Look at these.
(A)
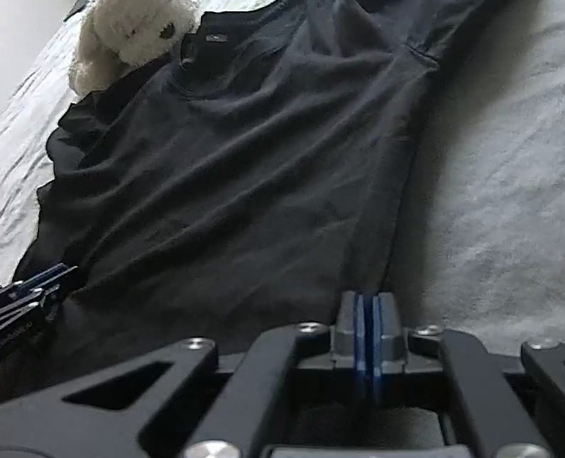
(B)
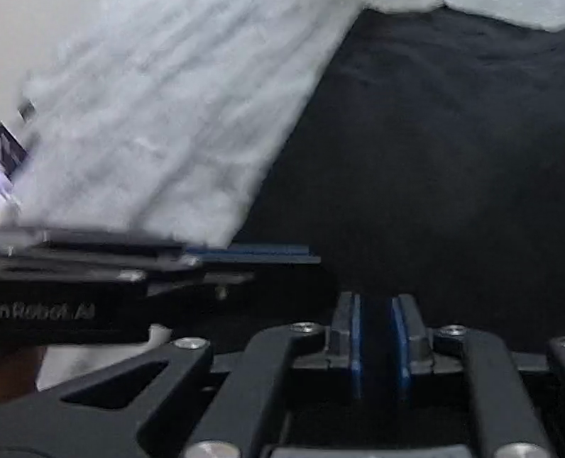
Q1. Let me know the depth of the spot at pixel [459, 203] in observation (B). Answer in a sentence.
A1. Looking through the camera, the spot at pixel [459, 203] in observation (B) is about 0.202 meters away.

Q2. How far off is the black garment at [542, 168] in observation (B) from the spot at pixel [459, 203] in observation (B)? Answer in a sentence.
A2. Taking depth into account, the spot at pixel [459, 203] in observation (B) and the black garment at [542, 168] in observation (B) are 0.036 meters apart.

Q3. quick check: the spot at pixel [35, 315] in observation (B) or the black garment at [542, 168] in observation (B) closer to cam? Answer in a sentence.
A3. Of the spot at pixel [35, 315] in observation (B) and the black garment at [542, 168] in observation (B), the camera is closer to the spot at pixel [35, 315] in observation (B).

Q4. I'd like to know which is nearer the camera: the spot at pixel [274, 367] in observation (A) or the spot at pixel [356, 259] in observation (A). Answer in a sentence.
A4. Looking at the spot at pixel [274, 367] in observation (A) and the spot at pixel [356, 259] in observation (A), what sits nearer the lens is the spot at pixel [274, 367] in observation (A).

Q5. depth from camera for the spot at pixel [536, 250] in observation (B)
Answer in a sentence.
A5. Along the camera's viewing axis, the spot at pixel [536, 250] in observation (B) is 0.174 meters out.

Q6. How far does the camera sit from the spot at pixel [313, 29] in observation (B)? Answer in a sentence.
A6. Along the camera's viewing axis, the spot at pixel [313, 29] in observation (B) is 0.407 meters out.

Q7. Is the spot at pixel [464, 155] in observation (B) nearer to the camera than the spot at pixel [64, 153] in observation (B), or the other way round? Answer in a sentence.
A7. Of the two, the spot at pixel [64, 153] in observation (B) and the spot at pixel [464, 155] in observation (B), the one nearest the camera is the spot at pixel [464, 155] in observation (B).

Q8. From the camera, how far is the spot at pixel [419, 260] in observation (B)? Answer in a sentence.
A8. The picture puts the spot at pixel [419, 260] in observation (B) at a depth of 0.200 meters.

